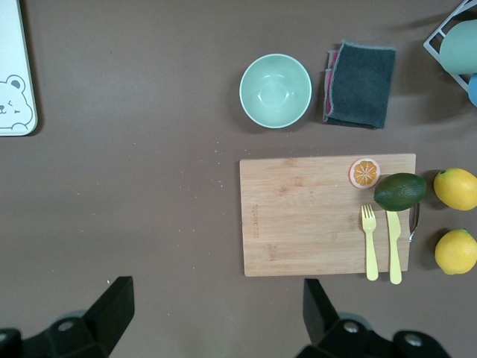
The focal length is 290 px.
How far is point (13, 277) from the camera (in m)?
0.618
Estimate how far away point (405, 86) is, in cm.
52.3
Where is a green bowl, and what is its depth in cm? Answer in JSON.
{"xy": [276, 83], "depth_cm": 51.3}
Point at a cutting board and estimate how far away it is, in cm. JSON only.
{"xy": [302, 204], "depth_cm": 55.5}
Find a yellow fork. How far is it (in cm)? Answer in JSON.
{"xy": [368, 216], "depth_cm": 54.8}
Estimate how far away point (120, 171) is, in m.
0.569
